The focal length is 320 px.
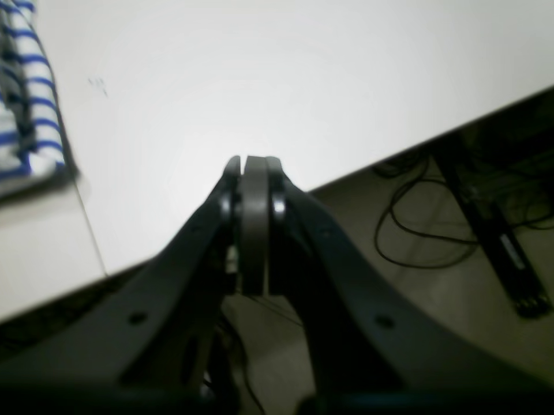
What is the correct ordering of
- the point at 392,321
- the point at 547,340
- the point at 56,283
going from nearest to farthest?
the point at 392,321, the point at 56,283, the point at 547,340

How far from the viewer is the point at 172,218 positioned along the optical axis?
18.9 cm

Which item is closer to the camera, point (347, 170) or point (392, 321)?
point (392, 321)

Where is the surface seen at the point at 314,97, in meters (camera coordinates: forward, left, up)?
(0.214, -0.025, 0.074)

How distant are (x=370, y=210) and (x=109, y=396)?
3.185 feet

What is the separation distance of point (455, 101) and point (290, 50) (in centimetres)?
11.6

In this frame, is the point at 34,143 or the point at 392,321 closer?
the point at 392,321

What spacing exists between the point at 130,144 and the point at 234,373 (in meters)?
0.813

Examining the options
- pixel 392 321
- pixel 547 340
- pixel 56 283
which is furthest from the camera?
pixel 547 340

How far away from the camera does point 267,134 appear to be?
206 millimetres

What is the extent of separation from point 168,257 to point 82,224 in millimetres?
145

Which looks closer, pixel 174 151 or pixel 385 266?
pixel 174 151

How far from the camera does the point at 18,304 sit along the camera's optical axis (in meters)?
0.171

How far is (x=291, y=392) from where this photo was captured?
2.785 ft

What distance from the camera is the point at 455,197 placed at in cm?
97.6

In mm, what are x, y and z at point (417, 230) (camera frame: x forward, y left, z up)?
(950, -409, -68)

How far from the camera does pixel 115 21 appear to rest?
0.693 feet

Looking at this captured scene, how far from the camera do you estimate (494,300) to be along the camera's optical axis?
92.3 centimetres

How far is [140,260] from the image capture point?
0.181 metres

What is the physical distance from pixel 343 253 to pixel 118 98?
0.633 ft

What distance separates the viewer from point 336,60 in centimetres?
22.0

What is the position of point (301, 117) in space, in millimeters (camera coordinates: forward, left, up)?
(210, -16, 59)

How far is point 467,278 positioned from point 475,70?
866 mm
